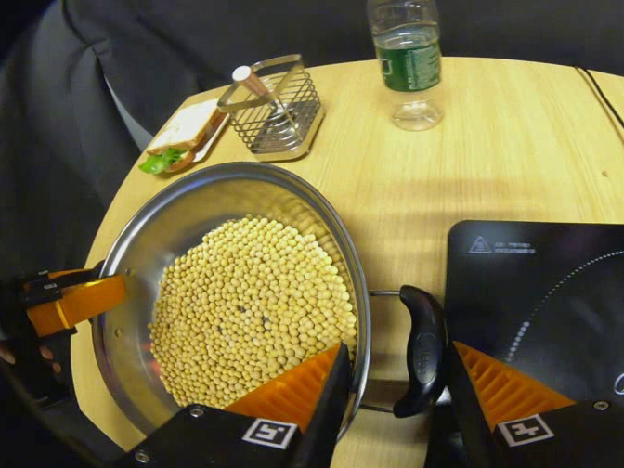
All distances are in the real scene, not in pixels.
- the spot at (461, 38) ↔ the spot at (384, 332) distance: 50.7 cm
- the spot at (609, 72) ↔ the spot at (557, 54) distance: 11.9 cm
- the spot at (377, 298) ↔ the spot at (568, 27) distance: 54.4 cm
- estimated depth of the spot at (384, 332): 20.8 cm
